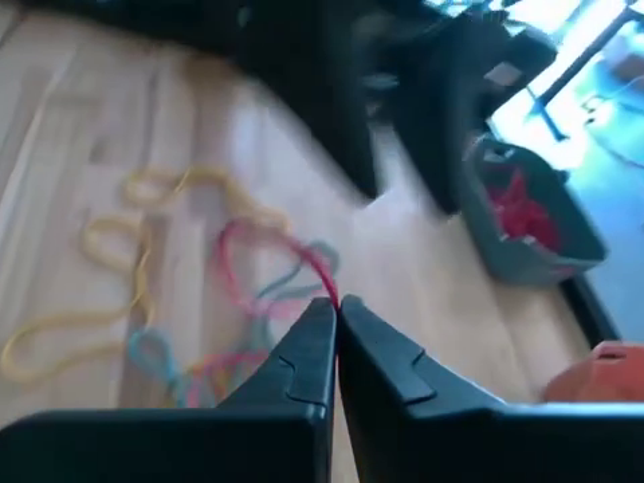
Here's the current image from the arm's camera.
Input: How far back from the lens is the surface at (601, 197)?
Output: About 2.612 m.
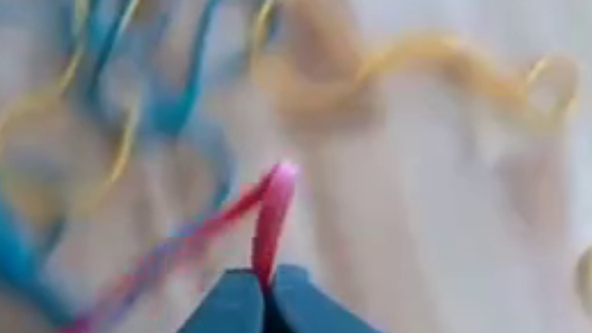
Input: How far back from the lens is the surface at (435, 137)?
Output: About 0.280 m.
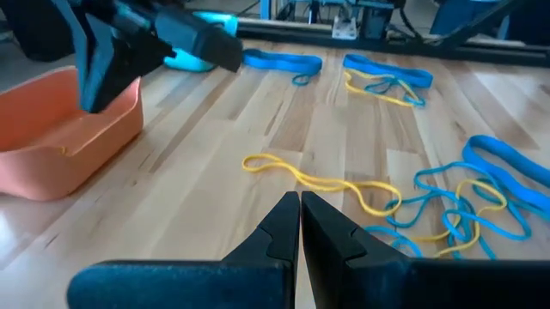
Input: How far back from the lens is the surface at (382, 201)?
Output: About 0.245 m.
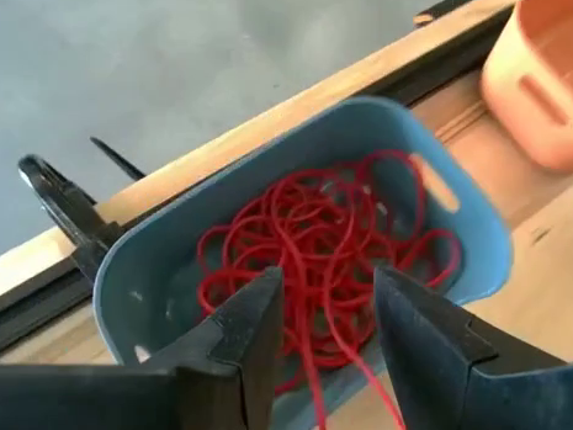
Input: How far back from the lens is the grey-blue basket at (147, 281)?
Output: About 0.175 m.
